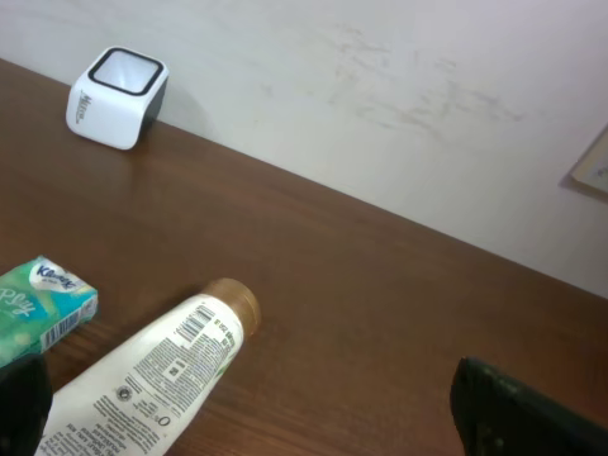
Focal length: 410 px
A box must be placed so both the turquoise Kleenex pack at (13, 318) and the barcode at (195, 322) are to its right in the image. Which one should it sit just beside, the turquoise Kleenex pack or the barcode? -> the turquoise Kleenex pack
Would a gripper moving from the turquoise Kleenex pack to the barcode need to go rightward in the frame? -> yes
